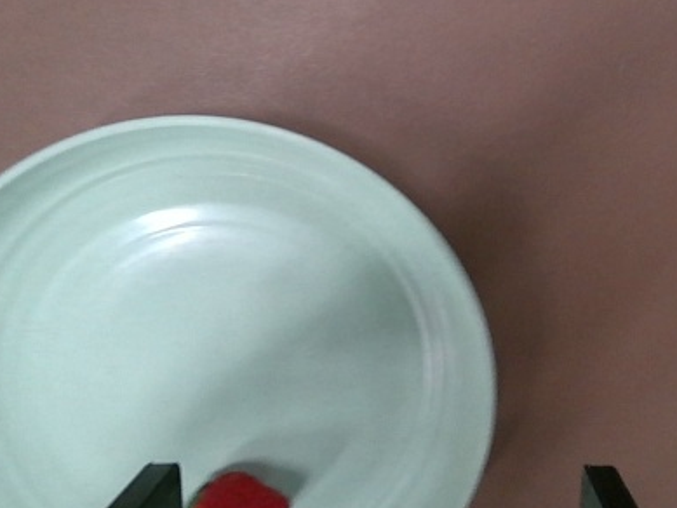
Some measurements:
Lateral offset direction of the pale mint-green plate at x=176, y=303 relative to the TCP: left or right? Left
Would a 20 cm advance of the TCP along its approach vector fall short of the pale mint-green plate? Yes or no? No
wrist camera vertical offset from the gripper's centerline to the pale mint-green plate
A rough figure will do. 3 cm up
